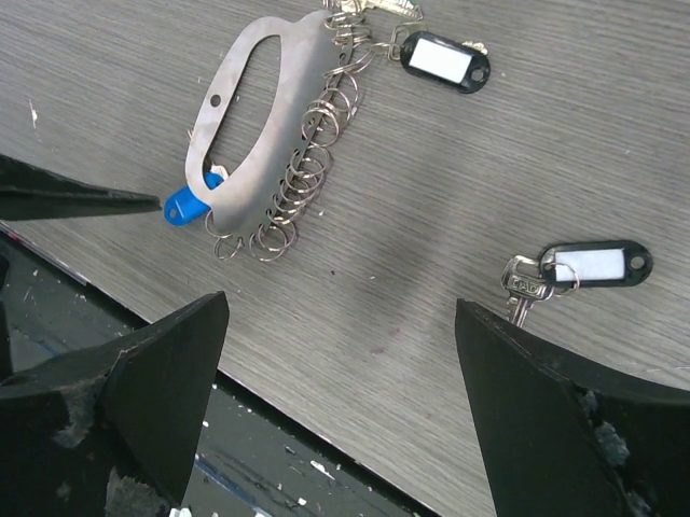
- depth to the grey wood-grain desk near column 431, row 183 (m): 0.228
- extra depth of the point at column 427, row 347 over the point at column 637, row 213 (m): 0.039
- the grey wood-grain desk near column 431, row 183 ↔ the blue tag near column 184, row 206 distance (m): 0.160
